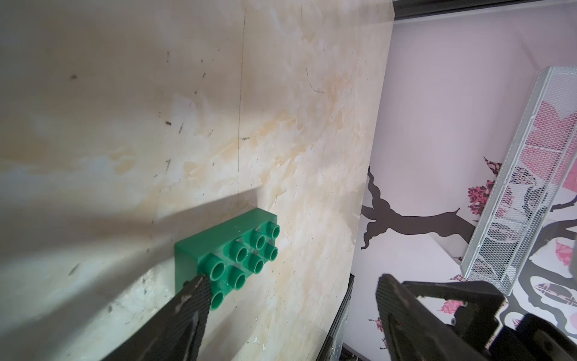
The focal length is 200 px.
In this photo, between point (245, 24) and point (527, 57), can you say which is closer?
point (245, 24)

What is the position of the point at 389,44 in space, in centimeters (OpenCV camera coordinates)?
(23.0, -28.3, 47.1)

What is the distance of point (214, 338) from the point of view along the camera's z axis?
0.139m

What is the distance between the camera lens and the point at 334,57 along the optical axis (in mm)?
224

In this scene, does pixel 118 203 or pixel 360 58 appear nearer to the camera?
pixel 118 203

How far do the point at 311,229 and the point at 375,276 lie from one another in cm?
52.6

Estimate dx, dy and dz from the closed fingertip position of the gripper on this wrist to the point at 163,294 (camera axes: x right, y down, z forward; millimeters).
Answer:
(-64, 6, 5)

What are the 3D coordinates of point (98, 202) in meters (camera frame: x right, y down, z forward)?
(-0.068, 0.010, 0.071)

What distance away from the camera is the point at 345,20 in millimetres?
231

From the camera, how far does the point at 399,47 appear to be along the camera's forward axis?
520 millimetres

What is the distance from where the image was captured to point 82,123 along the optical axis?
6.4 centimetres

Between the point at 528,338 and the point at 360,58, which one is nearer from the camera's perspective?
the point at 528,338

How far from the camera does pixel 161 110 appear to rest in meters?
0.083

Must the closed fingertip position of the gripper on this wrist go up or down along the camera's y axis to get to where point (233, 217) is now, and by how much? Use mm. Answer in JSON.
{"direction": "up", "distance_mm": 23}

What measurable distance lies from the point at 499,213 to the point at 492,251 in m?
0.092

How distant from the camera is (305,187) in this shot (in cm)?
22.2

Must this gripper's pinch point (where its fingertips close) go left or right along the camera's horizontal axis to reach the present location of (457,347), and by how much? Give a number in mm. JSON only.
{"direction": "right", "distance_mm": 47}

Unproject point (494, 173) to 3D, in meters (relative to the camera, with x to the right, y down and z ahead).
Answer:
(0.473, 0.001, 0.466)

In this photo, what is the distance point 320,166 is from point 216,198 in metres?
0.155

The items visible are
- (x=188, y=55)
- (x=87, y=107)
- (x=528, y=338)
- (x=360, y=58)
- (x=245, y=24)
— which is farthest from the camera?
(x=360, y=58)

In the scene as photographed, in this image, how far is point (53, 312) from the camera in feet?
0.220

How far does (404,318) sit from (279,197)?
0.120m

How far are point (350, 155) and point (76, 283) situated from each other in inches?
13.75

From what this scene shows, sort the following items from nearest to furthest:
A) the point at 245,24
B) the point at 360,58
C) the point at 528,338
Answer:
the point at 245,24
the point at 528,338
the point at 360,58

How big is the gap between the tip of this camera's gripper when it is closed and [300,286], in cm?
19.6

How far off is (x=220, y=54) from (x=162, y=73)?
0.032 metres

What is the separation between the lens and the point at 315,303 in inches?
13.75
